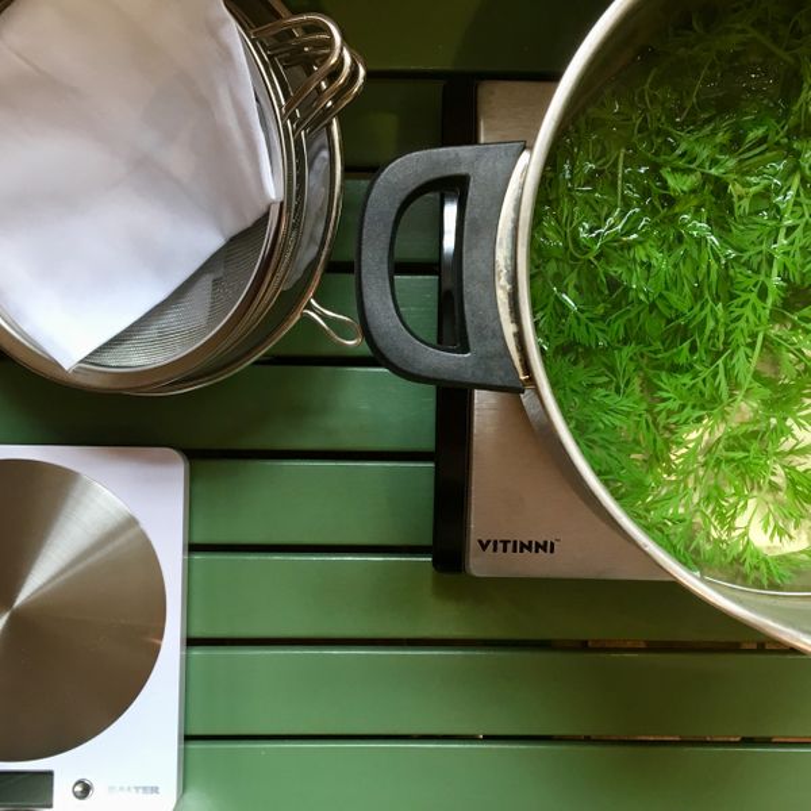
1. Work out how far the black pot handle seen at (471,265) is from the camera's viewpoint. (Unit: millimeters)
574 mm
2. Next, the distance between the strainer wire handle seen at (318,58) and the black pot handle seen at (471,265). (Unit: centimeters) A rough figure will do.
16 cm
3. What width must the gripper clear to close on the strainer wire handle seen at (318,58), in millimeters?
50 mm
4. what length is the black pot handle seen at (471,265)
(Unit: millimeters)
94 mm
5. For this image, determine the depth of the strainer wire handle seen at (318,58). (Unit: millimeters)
675 mm
